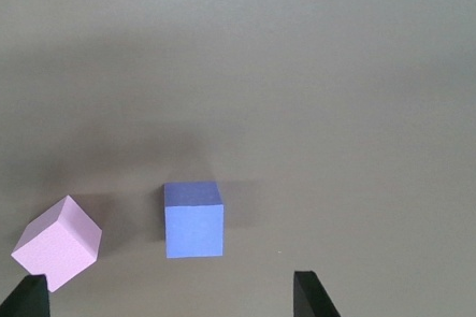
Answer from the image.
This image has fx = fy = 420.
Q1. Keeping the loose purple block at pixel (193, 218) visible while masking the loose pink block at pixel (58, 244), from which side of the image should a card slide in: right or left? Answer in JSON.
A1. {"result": "left"}

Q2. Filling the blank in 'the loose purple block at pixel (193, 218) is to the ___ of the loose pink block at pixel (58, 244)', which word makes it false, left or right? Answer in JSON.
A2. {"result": "left"}

